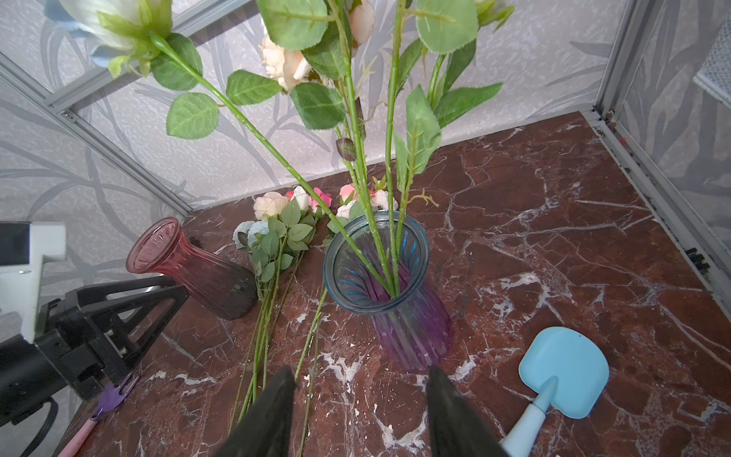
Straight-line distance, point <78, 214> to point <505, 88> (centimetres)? 107.8 centimetres
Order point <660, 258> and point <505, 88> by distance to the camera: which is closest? point <660, 258>
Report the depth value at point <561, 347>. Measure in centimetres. 31.3 centimetres
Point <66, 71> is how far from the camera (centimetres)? 58.9 centimetres
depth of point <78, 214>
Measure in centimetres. 67.5 centimetres
